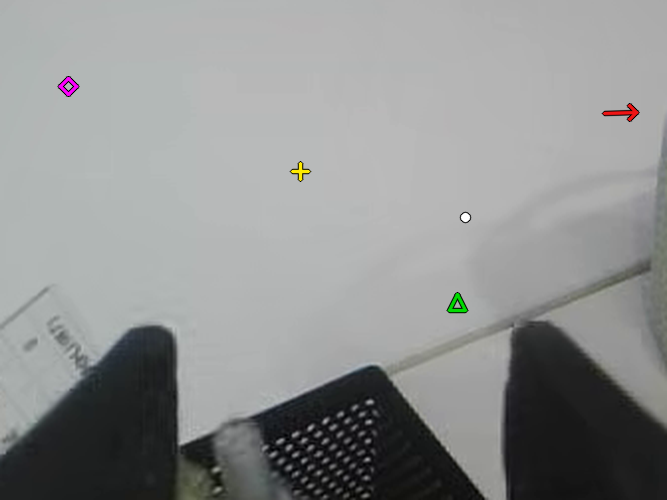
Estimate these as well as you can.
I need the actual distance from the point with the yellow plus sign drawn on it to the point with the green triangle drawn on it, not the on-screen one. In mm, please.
99 millimeters
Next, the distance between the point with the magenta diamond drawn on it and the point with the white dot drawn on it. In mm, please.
206 millimeters
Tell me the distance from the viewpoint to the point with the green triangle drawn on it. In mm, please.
360 millimeters
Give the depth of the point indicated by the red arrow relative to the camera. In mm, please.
463 millimeters
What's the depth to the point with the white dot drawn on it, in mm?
398 millimeters
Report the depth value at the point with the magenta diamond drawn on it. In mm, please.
468 millimeters
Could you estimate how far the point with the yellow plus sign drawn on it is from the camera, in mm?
419 millimeters
